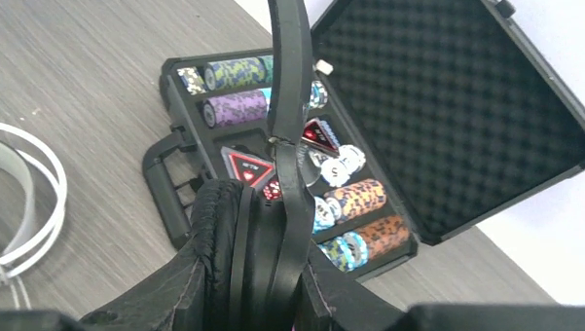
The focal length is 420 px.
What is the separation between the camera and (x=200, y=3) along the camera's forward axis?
65.9 cm

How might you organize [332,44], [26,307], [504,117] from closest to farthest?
[26,307], [504,117], [332,44]

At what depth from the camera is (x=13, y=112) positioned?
0.452 m

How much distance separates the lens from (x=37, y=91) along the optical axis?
18.75 inches

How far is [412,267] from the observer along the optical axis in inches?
22.02

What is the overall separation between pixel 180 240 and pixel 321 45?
344 mm

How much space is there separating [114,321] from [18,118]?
1.569 feet

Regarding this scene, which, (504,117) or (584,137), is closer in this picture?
(584,137)

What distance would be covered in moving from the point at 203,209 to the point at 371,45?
0.484 meters

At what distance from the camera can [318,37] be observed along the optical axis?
60.9 cm

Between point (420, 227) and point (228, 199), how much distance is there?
437mm

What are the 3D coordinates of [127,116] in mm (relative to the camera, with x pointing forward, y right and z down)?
(506, -203, -60)

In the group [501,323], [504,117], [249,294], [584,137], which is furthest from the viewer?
[504,117]

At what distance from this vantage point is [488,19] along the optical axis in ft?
1.481

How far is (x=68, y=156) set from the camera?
45.1 centimetres

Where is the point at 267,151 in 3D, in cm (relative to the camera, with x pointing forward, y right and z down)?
(50.8, -3.1, -1.6)

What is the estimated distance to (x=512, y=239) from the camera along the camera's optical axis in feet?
2.121

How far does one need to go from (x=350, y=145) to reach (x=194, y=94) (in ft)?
0.680

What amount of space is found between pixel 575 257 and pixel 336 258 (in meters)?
0.392

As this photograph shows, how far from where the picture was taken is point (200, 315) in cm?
8.9

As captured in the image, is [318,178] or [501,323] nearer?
[501,323]

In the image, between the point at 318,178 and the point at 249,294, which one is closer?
the point at 249,294

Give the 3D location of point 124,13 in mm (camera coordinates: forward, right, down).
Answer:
(589, -238, -215)
